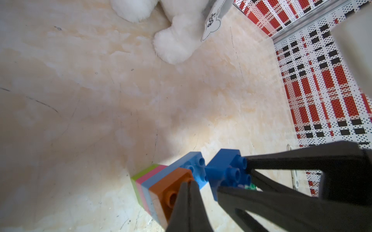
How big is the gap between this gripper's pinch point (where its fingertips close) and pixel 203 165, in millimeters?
42

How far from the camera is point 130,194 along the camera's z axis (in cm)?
14.5

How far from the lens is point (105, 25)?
0.540 feet

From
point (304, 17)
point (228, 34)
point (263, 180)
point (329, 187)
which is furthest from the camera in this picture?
point (304, 17)

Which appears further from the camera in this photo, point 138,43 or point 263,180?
point 138,43

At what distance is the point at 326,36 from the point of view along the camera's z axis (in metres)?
0.525

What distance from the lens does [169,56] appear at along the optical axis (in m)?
0.197

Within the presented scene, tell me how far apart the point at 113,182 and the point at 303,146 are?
744 millimetres

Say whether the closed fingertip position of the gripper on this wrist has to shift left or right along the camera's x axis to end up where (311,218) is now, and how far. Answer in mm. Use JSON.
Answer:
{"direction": "right", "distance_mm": 55}

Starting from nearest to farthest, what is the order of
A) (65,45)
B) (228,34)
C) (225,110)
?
(65,45), (225,110), (228,34)

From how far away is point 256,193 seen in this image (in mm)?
79

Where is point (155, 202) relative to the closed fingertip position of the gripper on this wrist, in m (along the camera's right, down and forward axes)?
(-0.024, 0.010, 0.000)

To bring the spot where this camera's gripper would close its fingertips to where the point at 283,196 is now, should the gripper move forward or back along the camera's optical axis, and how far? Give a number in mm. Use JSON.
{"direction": "back", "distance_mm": 24}

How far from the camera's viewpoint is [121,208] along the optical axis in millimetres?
138

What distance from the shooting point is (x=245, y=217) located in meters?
0.090

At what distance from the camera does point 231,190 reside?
0.302 feet

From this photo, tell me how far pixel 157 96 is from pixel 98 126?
0.081 meters

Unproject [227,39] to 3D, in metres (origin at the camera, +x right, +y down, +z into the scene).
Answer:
(0.106, -0.189, 0.351)

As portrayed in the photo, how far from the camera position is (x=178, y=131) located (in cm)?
19.8

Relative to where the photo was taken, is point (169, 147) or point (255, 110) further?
point (255, 110)

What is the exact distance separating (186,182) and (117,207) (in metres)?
0.096

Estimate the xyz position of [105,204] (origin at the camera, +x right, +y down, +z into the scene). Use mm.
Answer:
(-83, 85, 130)

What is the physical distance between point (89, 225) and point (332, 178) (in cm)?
19.6

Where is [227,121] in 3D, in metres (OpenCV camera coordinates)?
(0.084, 0.014, 0.278)

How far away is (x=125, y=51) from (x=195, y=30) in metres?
0.096

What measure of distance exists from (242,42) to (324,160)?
405mm

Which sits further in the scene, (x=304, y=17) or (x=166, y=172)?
(x=304, y=17)
